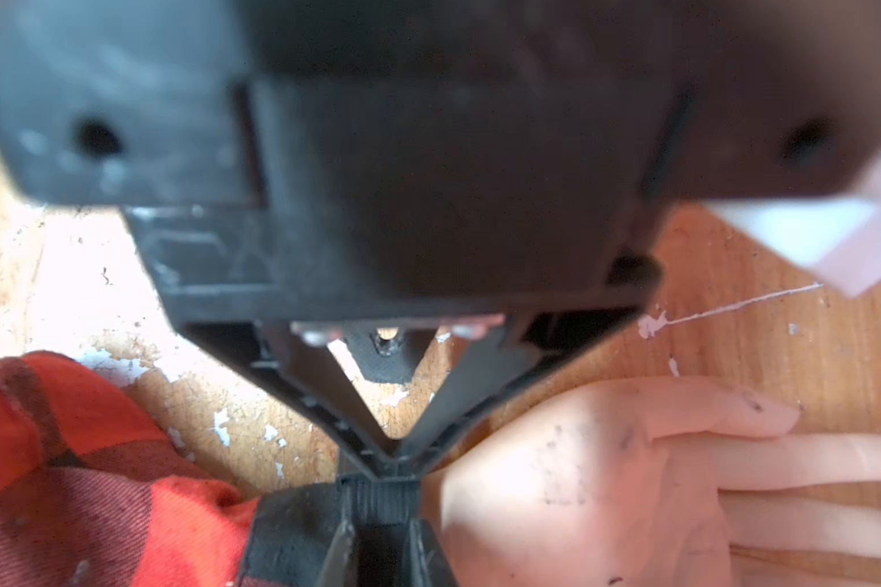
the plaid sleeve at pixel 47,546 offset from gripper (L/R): Left by 0.099 m.
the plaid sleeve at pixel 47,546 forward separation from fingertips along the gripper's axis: 0.010 m.
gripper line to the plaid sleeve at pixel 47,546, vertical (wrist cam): Down by 0.016 m.
